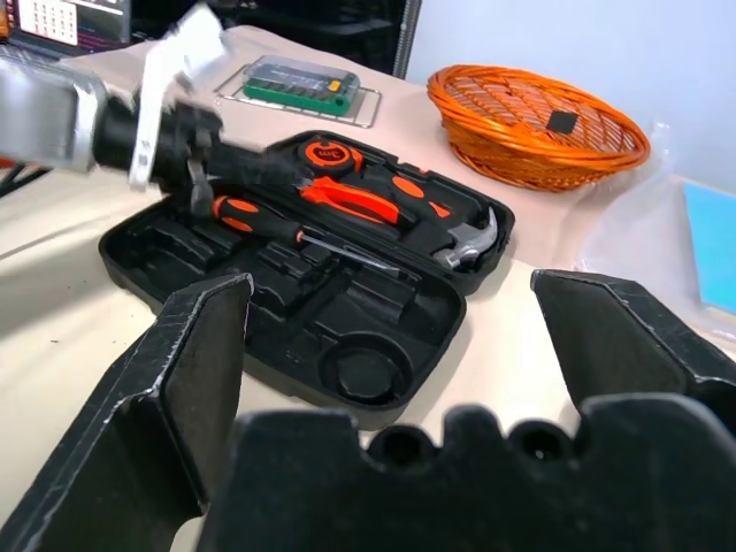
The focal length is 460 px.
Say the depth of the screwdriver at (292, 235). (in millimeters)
351 millimeters
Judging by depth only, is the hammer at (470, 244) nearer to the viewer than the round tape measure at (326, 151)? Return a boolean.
True
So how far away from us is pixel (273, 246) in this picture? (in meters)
0.35 meters
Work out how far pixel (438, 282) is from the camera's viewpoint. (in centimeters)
34 centimeters
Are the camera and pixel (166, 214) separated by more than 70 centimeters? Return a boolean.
False
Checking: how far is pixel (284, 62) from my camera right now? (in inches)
24 inches
